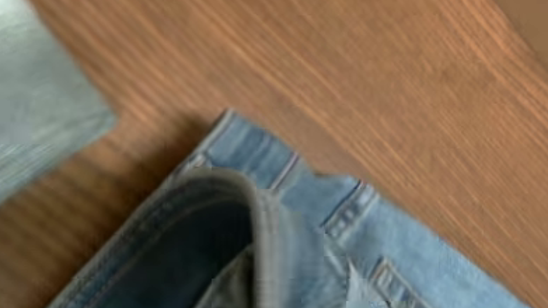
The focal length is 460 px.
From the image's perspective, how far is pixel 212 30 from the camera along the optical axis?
23.0cm

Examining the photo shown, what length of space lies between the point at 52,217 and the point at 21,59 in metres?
0.07

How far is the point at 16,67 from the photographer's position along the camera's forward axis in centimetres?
15.9

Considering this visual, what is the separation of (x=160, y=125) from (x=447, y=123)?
18.1cm

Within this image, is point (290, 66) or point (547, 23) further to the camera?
point (547, 23)

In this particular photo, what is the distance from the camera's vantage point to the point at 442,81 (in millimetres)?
294

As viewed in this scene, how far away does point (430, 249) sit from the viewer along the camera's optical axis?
0.27 meters

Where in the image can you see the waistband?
[227, 223]

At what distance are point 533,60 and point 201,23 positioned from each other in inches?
9.72

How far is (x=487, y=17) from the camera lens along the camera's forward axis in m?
0.32

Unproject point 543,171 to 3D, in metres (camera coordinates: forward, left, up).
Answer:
(0.325, -0.189, -0.013)

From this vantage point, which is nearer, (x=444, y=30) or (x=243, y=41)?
(x=243, y=41)

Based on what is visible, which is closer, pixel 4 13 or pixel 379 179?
pixel 4 13

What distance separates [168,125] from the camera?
214 mm

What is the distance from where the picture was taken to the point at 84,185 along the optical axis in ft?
0.64

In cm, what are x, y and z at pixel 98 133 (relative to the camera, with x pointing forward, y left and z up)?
(18.9, 7.4, 0.8)

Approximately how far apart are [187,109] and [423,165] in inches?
5.84

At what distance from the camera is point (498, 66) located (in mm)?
318
